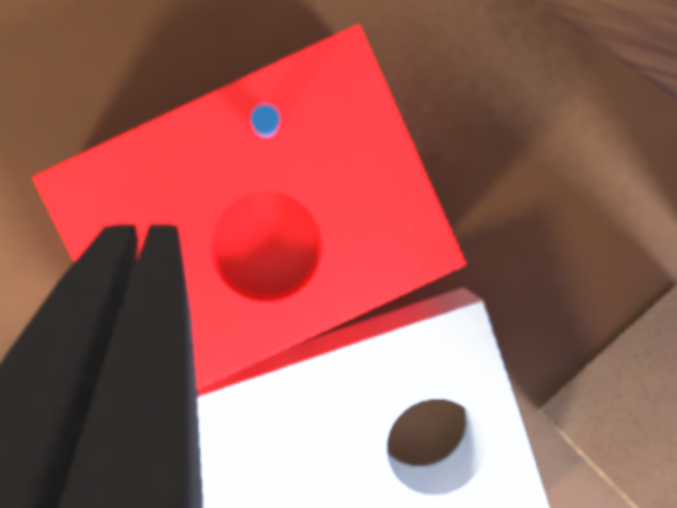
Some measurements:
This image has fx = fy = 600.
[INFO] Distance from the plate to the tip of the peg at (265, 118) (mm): 25
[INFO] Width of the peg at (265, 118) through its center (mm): 8
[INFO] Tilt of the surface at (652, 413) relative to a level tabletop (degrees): 56
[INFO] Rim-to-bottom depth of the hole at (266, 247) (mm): 10
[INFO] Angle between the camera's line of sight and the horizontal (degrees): 79
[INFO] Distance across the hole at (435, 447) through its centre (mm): 35
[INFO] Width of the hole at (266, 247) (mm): 34
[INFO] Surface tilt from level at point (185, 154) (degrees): 0
